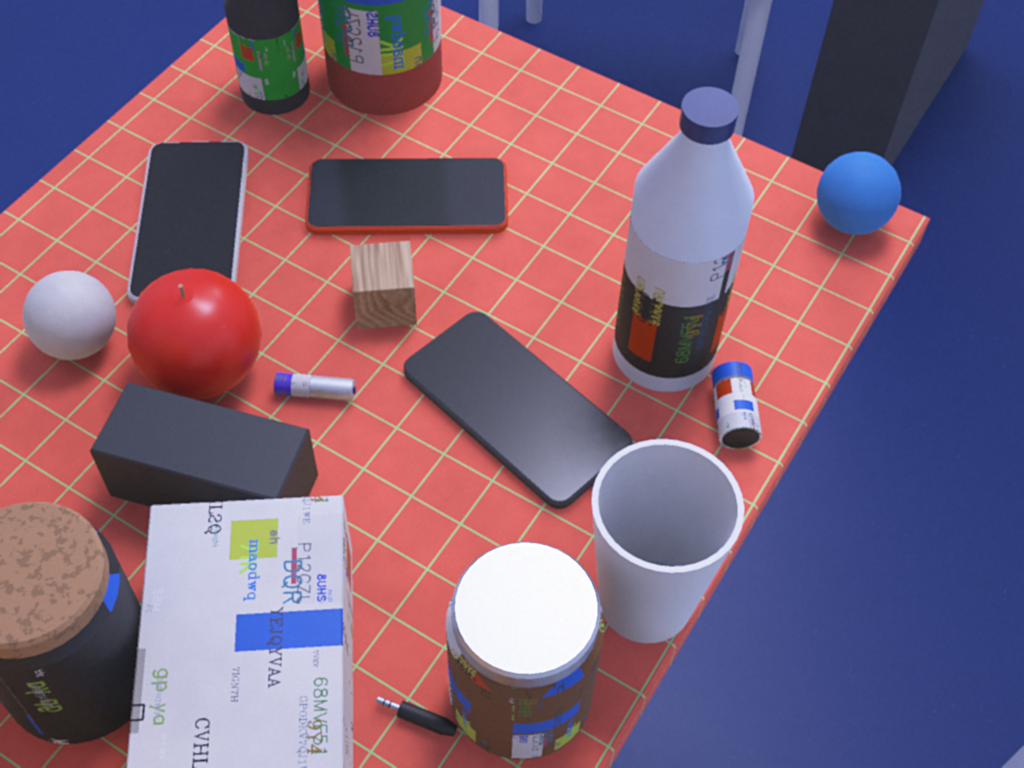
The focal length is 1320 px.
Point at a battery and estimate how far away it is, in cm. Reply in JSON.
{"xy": [736, 405], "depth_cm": 81.7}
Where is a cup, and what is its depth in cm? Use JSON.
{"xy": [661, 527], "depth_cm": 75.4}
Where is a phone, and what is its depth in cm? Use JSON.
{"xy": [517, 408], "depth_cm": 83.4}
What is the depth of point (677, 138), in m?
0.716
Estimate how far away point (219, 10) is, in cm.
238.9
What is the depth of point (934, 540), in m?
1.801
